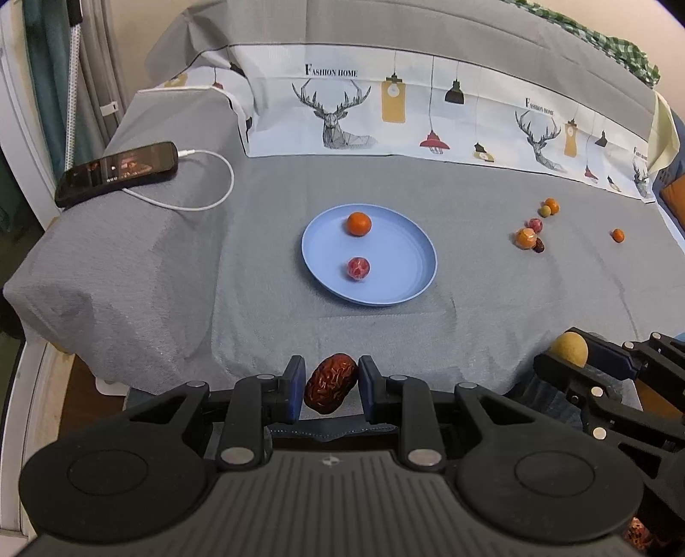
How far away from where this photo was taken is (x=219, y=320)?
15.39 inches

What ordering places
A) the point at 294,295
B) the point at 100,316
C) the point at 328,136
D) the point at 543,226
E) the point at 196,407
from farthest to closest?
the point at 328,136
the point at 543,226
the point at 294,295
the point at 100,316
the point at 196,407

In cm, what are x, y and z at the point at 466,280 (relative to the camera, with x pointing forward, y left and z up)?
(46.5, -20.5, 0.8)

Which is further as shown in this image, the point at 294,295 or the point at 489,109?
the point at 489,109

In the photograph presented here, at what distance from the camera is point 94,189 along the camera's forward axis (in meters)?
0.28

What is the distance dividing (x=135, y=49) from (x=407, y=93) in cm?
85.7

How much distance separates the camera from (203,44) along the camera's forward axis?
0.56 m

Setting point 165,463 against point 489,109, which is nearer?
point 165,463

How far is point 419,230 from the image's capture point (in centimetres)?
49.0

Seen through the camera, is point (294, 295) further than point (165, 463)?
Yes

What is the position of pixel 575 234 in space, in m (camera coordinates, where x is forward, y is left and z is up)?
(0.569, -0.552, 0.118)

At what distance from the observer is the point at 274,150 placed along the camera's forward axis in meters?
0.65

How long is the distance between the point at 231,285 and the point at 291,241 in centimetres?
11.9

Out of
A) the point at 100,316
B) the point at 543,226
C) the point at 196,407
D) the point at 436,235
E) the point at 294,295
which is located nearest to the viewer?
the point at 196,407

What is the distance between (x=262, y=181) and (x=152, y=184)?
282 mm

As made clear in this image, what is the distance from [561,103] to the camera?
0.67 metres

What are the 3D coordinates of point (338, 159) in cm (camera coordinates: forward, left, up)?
(64.4, -1.0, 27.0)

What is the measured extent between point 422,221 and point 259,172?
1.086 ft

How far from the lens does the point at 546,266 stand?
0.50 metres

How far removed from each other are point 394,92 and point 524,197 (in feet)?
1.32

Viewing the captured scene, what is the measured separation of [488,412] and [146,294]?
0.28m

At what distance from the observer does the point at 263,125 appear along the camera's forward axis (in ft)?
2.16

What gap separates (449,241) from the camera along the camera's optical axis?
0.52 metres
